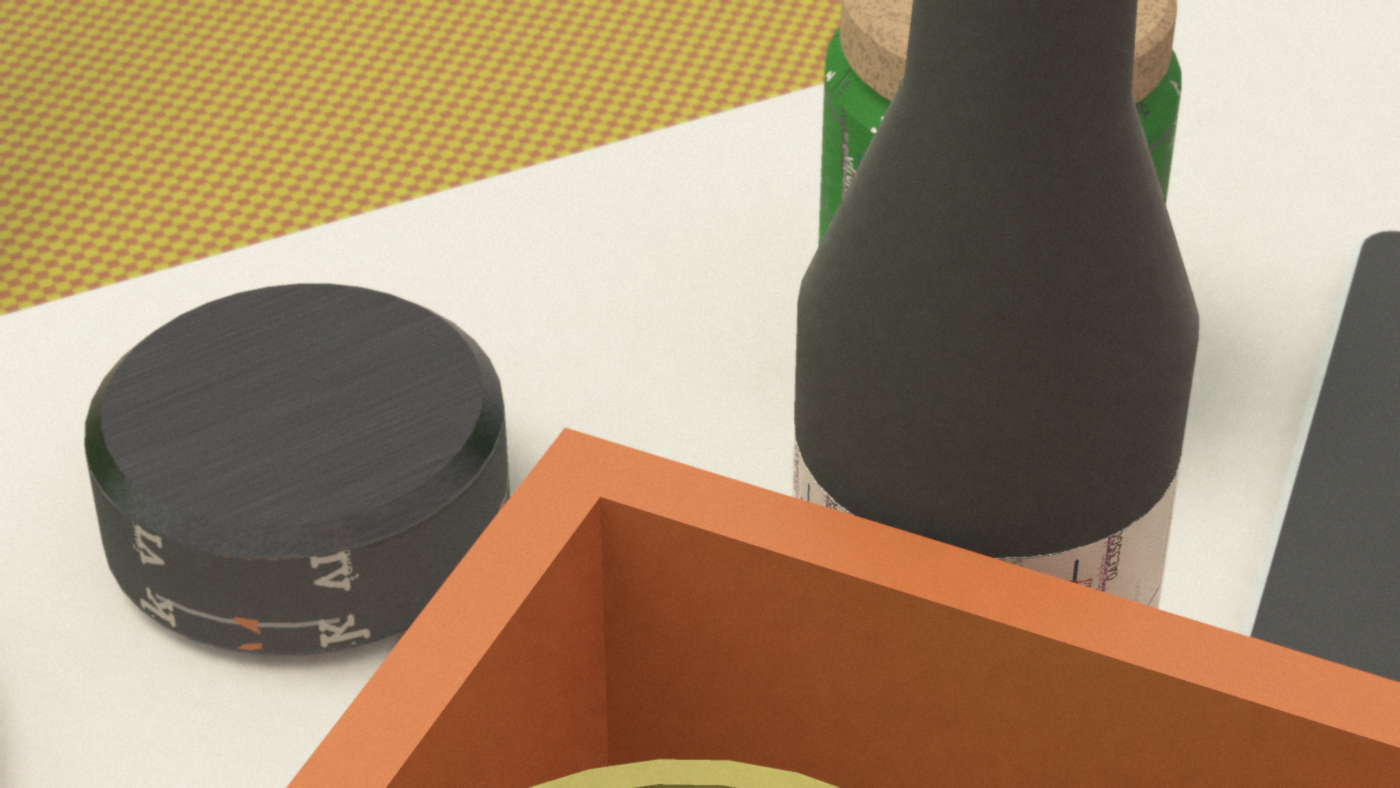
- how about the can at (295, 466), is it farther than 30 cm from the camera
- yes
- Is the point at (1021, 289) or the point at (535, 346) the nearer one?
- the point at (1021, 289)
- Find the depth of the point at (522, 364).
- 61.7 cm
